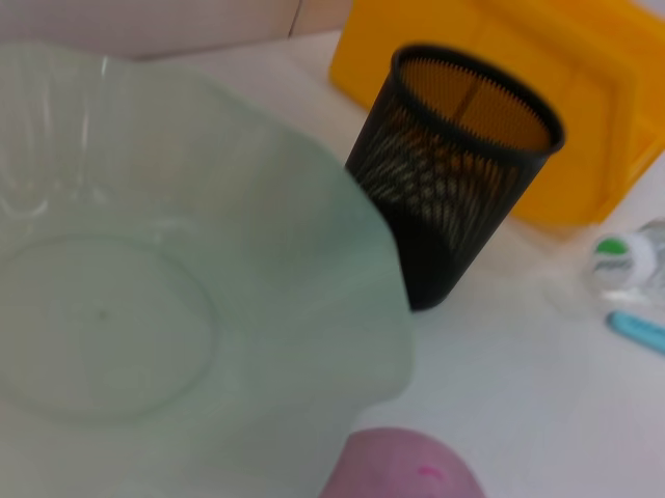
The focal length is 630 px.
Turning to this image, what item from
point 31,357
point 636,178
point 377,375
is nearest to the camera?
point 31,357

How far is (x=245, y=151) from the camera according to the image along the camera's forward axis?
305 mm

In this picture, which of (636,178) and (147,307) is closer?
(147,307)

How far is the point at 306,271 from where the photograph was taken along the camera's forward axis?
0.284 meters

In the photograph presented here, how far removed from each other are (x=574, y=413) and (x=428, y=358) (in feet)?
0.252

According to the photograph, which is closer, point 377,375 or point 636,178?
point 377,375

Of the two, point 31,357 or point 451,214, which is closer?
point 31,357

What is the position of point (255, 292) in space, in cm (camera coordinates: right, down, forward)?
(-3.1, 1.8, 28.1)

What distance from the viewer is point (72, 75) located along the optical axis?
29.3cm

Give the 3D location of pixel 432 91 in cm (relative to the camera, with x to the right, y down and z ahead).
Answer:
(5.4, -8.1, 32.0)

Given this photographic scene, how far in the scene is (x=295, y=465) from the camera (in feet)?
0.757

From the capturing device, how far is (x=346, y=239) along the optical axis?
280 mm

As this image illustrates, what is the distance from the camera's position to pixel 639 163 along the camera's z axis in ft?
1.326

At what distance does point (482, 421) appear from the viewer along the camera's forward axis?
0.941 feet

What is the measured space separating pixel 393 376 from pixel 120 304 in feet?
0.389

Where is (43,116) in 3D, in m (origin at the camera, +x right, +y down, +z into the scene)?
(-0.127, -0.061, 0.288)

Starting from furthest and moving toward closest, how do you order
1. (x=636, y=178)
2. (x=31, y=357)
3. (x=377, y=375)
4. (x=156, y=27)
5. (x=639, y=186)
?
1. (x=639, y=186)
2. (x=636, y=178)
3. (x=156, y=27)
4. (x=377, y=375)
5. (x=31, y=357)

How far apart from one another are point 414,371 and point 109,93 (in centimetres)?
19.1

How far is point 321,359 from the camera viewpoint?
26.6 cm

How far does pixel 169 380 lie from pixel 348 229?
9.9 centimetres

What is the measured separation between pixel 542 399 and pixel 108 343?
203 millimetres

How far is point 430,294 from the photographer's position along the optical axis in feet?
1.043
